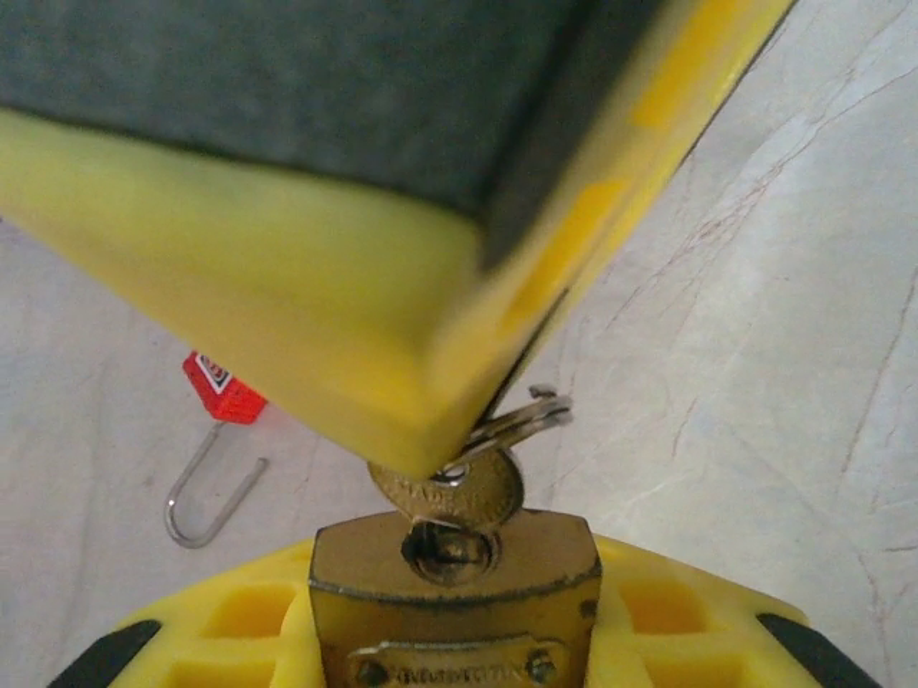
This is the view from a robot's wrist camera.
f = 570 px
Prompt: How far do I need to slide sideways to line up with the inserted key at pixel (448, 492)?
Response: left 1 millimetre

Prompt: Find the distance between the inserted key at pixel (448, 492) and the camera.
Response: 59 millimetres

Prompt: Which vertical way does the arm shift, in its camera's picture, to aim straight at the inserted key at pixel (448, 492)?
Response: up

